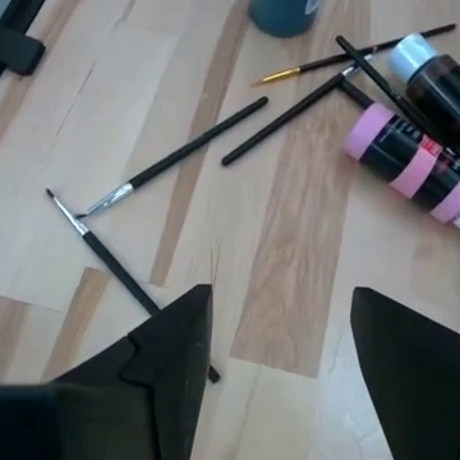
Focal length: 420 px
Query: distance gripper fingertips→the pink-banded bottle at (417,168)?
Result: The fingertips are 0.155 meters from the pink-banded bottle at (417,168).
